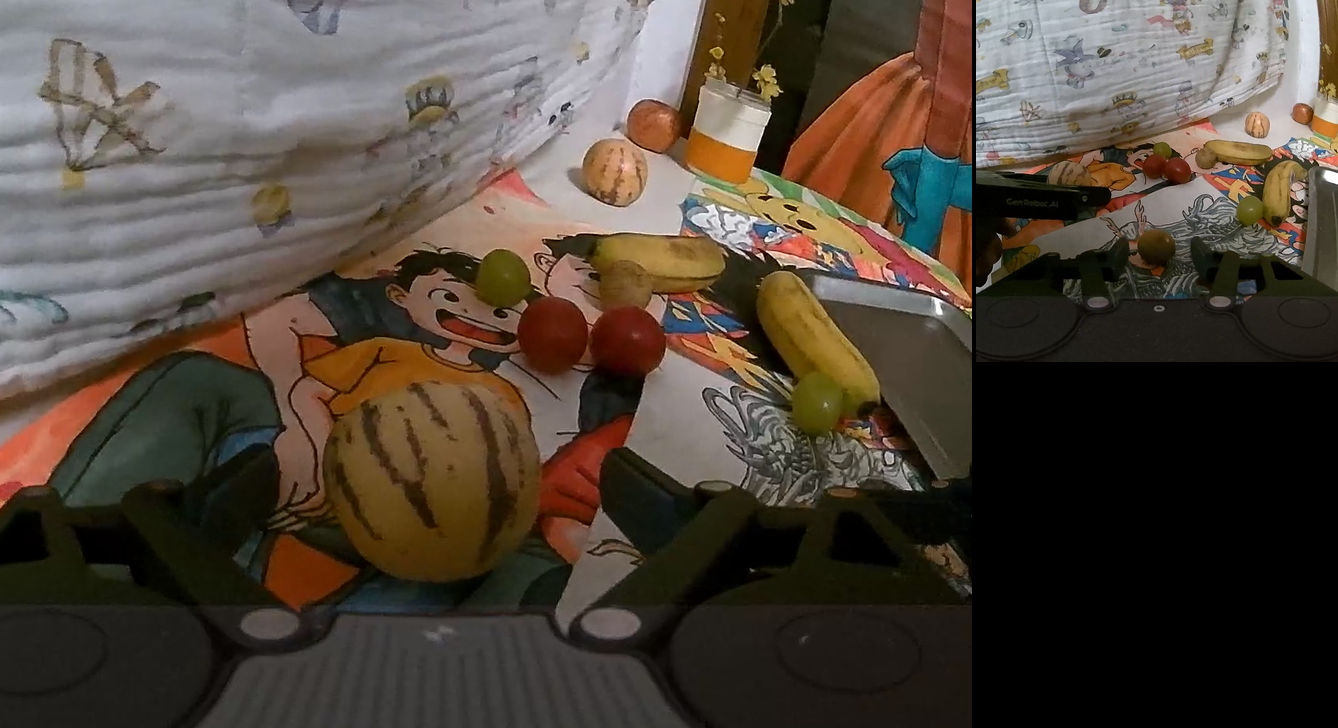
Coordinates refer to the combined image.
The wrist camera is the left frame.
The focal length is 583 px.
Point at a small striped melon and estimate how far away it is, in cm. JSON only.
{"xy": [615, 172], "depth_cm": 41.3}
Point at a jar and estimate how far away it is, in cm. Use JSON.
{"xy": [727, 136], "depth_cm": 54.0}
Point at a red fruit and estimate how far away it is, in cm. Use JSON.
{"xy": [655, 125], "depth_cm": 59.9}
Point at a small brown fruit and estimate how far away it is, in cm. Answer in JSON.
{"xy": [625, 286], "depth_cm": 27.0}
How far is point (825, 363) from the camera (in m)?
0.235
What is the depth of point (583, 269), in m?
0.323
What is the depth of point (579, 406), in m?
0.215
